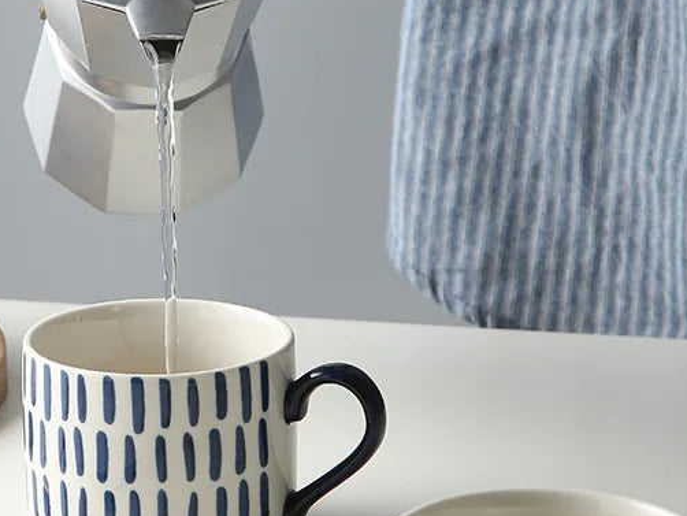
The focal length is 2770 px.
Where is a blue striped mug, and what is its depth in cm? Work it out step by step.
Location: (173, 440)
Opposite edges: (25, 453), (383, 423)
Size in pixels = √((383 − 25)² + (453 − 423)²) = 359 px
Real size ≈ 11.4 cm
Distance = focal length × real size ÷ size in pixels = 2770 × 11.4 ÷ 359 = 88.0 cm
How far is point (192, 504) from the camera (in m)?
0.87
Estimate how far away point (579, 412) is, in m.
1.03
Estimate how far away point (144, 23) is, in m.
0.92
